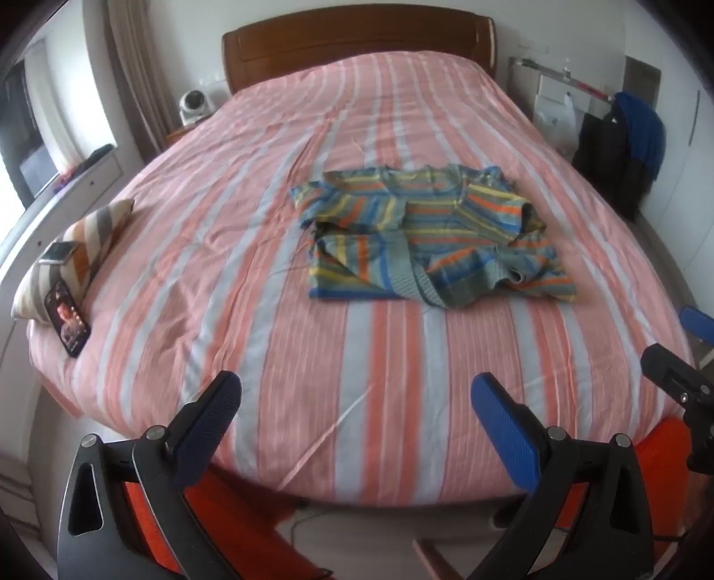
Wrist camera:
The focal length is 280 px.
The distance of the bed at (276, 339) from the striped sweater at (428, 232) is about 25.5 cm.
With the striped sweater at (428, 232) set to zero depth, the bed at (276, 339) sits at -8.3 cm.
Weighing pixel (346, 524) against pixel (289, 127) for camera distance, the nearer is pixel (346, 524).
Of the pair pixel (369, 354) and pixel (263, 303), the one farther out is pixel (263, 303).
